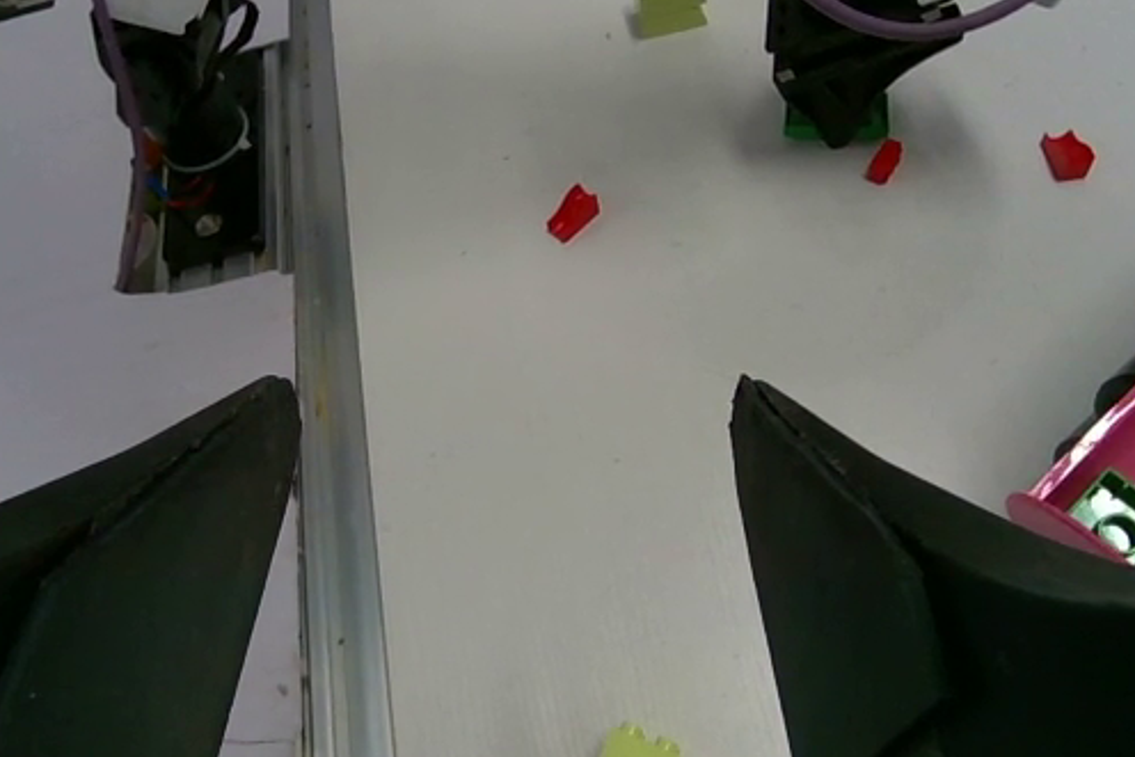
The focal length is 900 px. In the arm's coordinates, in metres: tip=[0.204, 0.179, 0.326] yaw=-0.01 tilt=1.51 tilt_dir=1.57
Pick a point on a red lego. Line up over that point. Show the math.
Red lego: pixel (580, 209)
Spot straight below the gripper: (635, 726)
Gap right in the image ≈ -0.021 m
Gap up in the image ≈ 0.301 m
Image right, in the arm's axes = (cos(yaw), sin(yaw)) = (cos(-0.01), sin(-0.01)) = (1.000, -0.010)
Image up, in the arm's axes = (-sin(yaw), cos(yaw)) = (0.010, 1.000)
Move = gap right × image right + gap up × image up = -0.021 × (1.000, -0.010) + 0.301 × (0.010, 1.000) = (-0.018, 0.301) m
New position = tip + move = (0.204, 0.179) + (-0.018, 0.301) = (0.186, 0.480) m
Length of the move = √((-0.018)² + 0.301²) = 0.302 m
Lined up already (within 0.02 m)? 0.302 ≥ 0.02, so no
